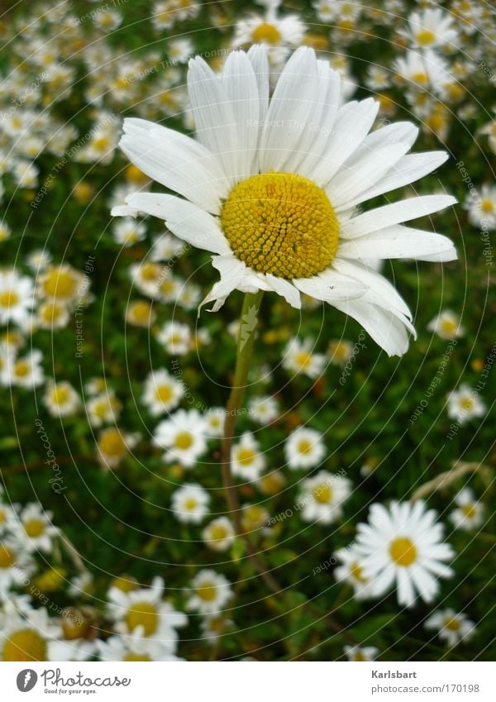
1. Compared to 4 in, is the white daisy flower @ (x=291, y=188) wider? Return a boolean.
False
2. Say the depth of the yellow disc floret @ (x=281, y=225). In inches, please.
About 4.2 in
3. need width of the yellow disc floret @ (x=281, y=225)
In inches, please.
About 0.6 in
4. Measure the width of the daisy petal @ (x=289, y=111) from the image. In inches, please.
About 0.2 in
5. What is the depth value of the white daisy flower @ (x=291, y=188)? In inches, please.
About 4.3 in
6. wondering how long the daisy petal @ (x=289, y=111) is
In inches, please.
About 0.6 in
